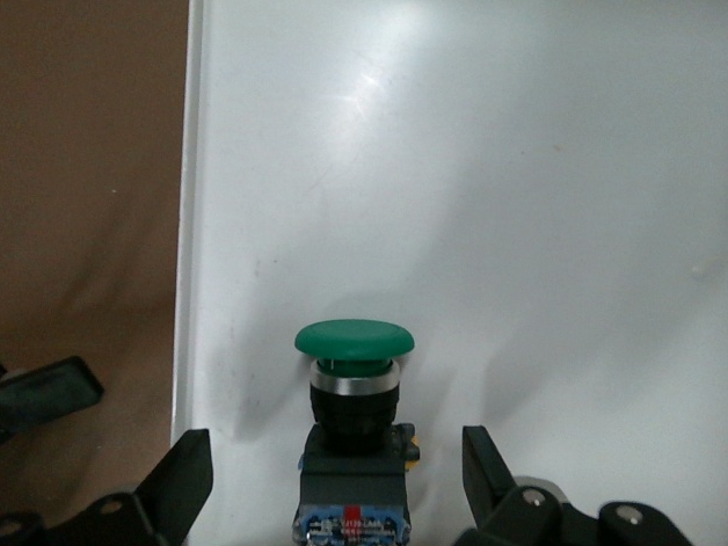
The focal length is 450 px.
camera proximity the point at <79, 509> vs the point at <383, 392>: point at <383, 392>
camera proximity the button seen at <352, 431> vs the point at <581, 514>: point at <581, 514>
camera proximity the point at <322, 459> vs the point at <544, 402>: point at <322, 459>
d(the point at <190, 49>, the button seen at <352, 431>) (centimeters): 20
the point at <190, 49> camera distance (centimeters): 22
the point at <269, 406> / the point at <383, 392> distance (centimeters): 8
